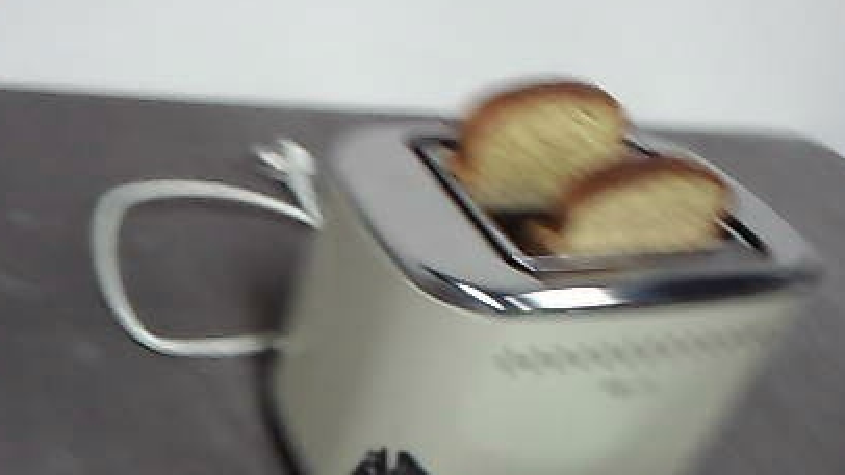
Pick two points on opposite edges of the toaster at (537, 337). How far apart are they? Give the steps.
Physical size ≈ 24.8 cm
Endpoints: (292, 297), (754, 374)
Size in the image = √((754 − 292)² + (374 − 297)²) = 468 px
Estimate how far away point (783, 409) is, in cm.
69.0
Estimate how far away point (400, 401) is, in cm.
42.3
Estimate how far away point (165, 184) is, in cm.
71.2
